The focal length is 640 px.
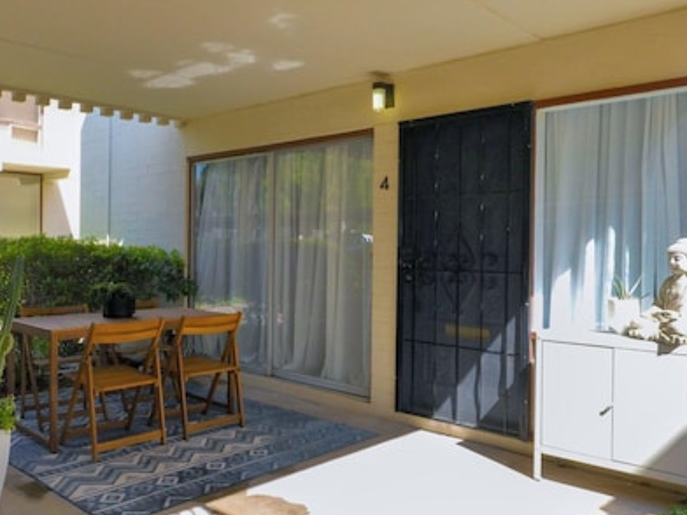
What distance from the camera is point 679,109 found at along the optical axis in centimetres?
388

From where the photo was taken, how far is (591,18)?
3.92m

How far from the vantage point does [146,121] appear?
6.56 m

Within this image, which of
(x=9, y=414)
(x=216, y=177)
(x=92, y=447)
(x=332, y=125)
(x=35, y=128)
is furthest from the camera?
(x=35, y=128)

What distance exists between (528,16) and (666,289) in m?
1.74

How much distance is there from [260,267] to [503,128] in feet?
9.09

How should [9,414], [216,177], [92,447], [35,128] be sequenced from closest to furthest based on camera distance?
[9,414]
[92,447]
[216,177]
[35,128]

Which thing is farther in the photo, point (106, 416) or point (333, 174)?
point (333, 174)

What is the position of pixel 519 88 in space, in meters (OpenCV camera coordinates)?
(1.17, -1.14, 4.42)

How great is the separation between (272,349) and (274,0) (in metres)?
3.45

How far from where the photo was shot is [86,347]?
392 centimetres

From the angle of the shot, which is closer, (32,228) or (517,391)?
(517,391)

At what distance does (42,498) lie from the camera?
3.34 meters

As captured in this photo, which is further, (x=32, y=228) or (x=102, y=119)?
(x=32, y=228)

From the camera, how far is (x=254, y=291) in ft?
20.5

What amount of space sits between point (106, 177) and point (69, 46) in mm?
3773

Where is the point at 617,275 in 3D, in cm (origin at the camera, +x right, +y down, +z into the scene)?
(168, 11, 410)

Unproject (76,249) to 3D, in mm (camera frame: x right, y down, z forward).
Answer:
(-2756, -82, 6397)

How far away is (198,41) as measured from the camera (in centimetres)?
423

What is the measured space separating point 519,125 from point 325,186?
1880mm

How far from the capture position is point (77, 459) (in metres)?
3.93

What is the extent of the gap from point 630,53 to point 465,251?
5.22ft

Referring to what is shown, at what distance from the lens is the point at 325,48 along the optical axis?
4420mm
